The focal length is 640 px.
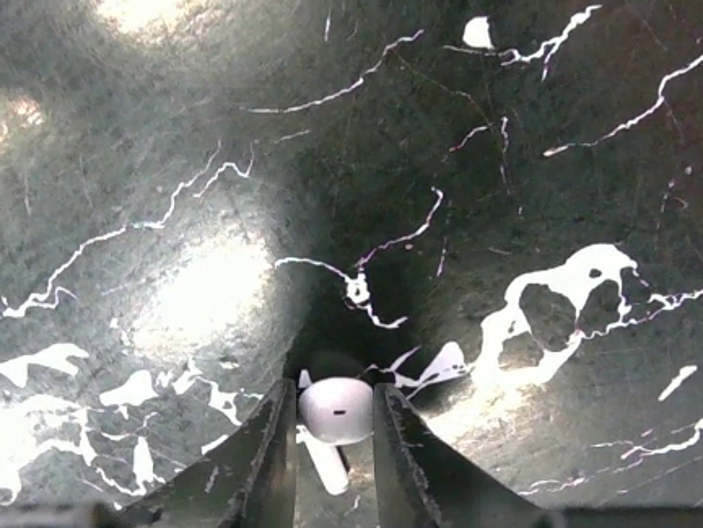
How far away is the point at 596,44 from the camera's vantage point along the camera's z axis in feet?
0.422

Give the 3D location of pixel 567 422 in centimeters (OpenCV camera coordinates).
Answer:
(5.2, 3.8, 15.1)

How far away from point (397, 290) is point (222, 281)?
0.130ft

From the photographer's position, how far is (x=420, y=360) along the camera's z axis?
0.147 metres

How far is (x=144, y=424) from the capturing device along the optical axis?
154 millimetres

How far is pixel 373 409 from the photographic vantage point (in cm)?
14.1

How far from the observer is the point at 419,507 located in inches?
2.94

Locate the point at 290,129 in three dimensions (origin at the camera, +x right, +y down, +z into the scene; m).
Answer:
(-0.013, -0.028, 0.134)

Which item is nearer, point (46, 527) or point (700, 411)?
point (46, 527)

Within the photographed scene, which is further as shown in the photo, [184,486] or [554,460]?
[554,460]

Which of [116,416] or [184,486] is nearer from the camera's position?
[184,486]

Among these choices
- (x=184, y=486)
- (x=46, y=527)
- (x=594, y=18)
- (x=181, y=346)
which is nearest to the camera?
(x=46, y=527)

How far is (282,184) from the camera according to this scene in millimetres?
137

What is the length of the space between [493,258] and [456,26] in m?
0.048

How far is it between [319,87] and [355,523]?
4.20 inches

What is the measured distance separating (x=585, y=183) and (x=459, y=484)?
0.258 feet

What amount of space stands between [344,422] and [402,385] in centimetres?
1.7

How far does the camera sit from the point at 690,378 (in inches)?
5.80

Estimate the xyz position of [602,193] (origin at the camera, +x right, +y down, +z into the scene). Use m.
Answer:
(0.053, -0.015, 0.136)

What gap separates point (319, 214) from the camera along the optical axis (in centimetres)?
13.9

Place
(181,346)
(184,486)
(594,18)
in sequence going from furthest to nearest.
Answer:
(181,346)
(594,18)
(184,486)

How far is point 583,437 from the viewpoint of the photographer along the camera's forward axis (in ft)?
0.499
